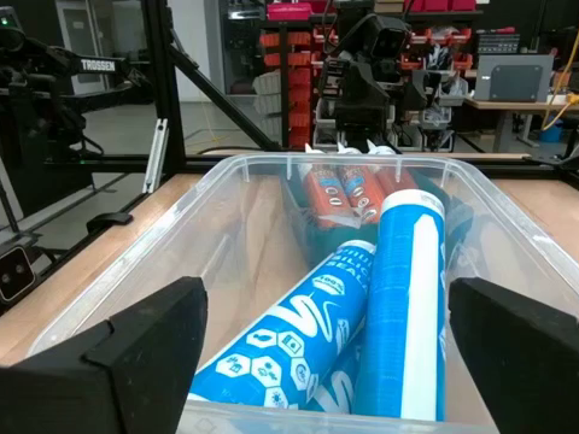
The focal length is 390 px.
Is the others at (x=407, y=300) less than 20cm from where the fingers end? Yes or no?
yes
